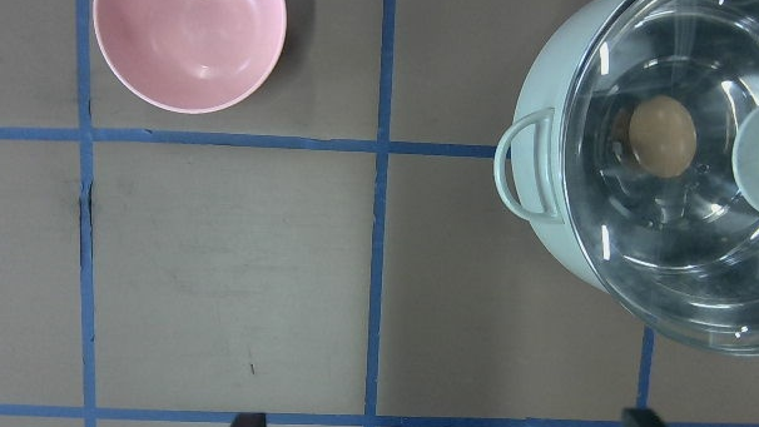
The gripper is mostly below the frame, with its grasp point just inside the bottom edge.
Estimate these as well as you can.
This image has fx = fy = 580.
side offset from the fingertips to the lid at pixel (684, 236) (inches; use signs: + is left): -8.2
Aim at the lid at pixel (684, 236) image vertical direction: up
fingertips to the lid at pixel (684, 236) along approach axis (inches): 11.0
